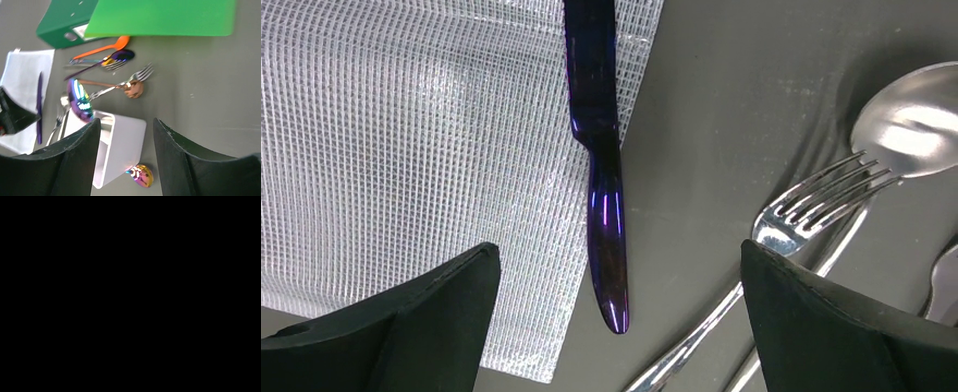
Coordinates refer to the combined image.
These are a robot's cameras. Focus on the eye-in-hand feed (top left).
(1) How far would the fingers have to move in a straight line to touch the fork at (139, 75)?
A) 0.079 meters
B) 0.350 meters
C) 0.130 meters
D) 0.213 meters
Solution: D
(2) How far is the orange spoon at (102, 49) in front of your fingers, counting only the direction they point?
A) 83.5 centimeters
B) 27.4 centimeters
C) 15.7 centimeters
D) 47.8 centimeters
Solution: B
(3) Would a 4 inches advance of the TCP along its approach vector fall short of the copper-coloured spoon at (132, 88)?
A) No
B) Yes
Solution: B
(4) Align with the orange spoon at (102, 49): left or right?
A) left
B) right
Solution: A
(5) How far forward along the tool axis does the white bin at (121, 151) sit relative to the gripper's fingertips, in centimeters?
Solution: 1.3 centimeters
